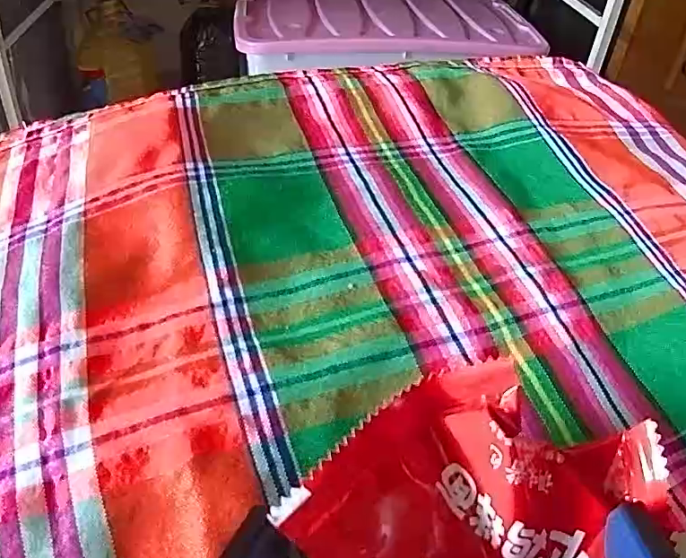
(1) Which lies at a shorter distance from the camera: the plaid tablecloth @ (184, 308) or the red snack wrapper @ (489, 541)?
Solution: the red snack wrapper
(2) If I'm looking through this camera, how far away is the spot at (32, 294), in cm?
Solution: 16.6 cm
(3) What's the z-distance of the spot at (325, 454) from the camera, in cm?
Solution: 13.6 cm
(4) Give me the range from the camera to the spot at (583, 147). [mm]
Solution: 240 mm
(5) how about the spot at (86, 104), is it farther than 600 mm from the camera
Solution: yes
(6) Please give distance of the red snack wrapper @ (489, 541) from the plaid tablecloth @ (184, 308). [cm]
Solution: 11.1 cm
